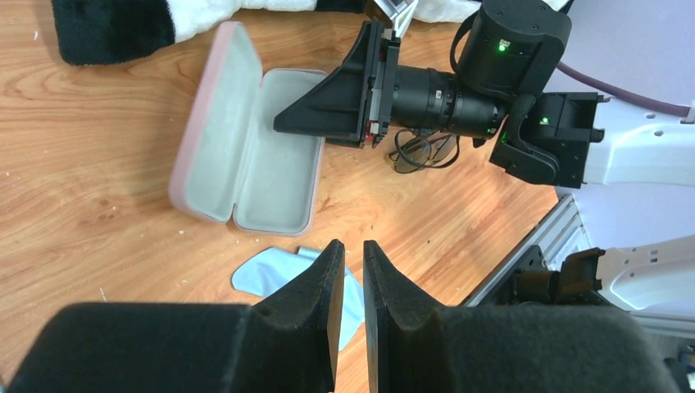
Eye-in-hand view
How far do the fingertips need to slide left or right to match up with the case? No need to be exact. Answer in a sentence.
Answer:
The TCP must translate sideways to align with the case, by 4 in left.
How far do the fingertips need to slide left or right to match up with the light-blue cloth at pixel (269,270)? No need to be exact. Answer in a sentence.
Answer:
The TCP must translate sideways to align with the light-blue cloth, by 3 in left.
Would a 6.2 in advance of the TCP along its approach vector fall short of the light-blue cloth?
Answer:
no
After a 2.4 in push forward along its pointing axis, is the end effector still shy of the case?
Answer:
yes
